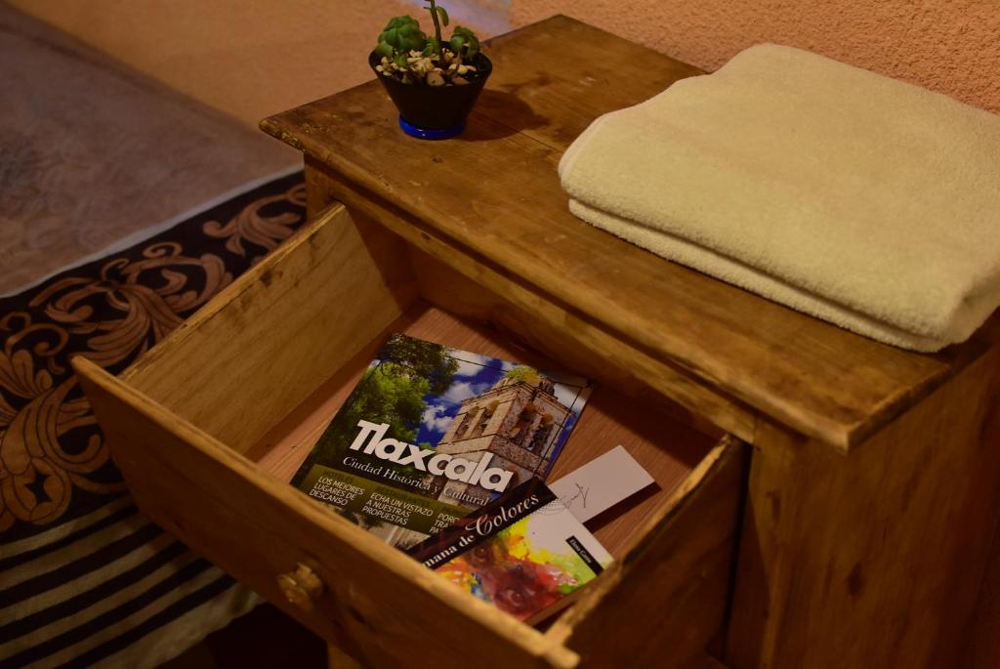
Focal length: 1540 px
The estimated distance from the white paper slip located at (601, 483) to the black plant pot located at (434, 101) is 12.0 inches.
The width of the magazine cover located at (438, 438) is 5.8 inches.
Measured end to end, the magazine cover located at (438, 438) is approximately 9.4 inches.
